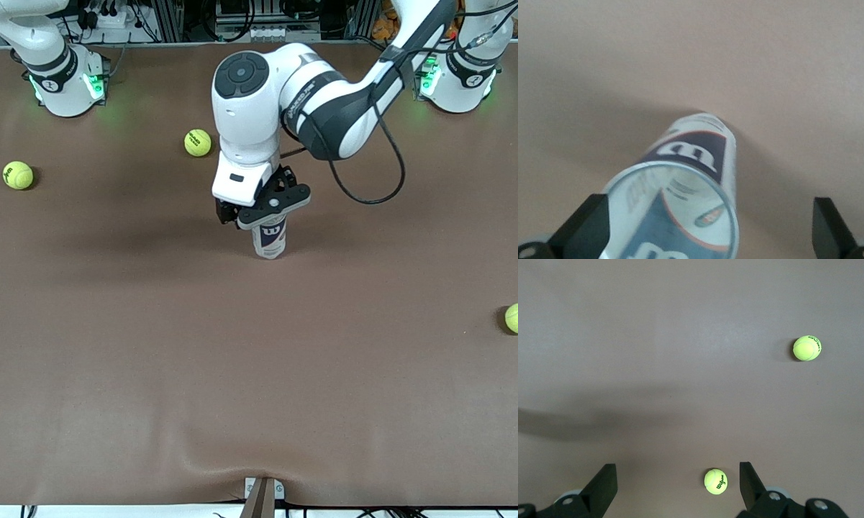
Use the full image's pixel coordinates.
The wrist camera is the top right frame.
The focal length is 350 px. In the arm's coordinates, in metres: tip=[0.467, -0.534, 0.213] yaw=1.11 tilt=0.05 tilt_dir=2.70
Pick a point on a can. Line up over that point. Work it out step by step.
Can: at (697, 156)
Spot straight below the gripper: (715, 197)
Error right in the picture: about -0.012 m
Error up in the picture: about 0.016 m
Picture right, in the arm's axes = (cos(yaw), sin(yaw)) = (cos(1.11), sin(1.11)) = (0.445, 0.896)
Picture up, in the arm's axes = (-sin(yaw), cos(yaw)) = (-0.896, 0.445)
Move = error right * picture right + error up * picture up = -0.012 * (0.445, 0.896) + 0.016 * (-0.896, 0.445) = (-0.020, -0.004) m
New position = tip + move = (0.467, -0.534) + (-0.020, -0.004) = (0.447, -0.538) m
Distance to move = sqrt((-0.020)^2 + (-0.004)^2) = 0.02040 m
Already lined up (within 0.02 m)? 0.02040 >= 0.02, so no
